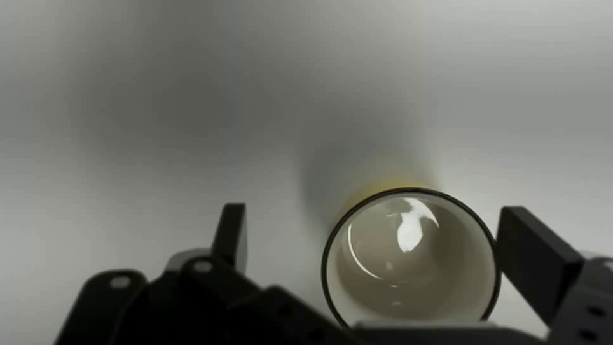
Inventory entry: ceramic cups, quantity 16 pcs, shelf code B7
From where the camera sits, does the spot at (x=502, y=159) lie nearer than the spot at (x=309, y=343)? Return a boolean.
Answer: False
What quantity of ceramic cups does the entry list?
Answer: 16 pcs
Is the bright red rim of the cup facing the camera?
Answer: The rim faces the camera, but it's dark, not red.
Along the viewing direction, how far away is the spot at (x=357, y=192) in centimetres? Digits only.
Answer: 32.4
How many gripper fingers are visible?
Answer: Two.
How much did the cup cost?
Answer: Can't tell from the photo.
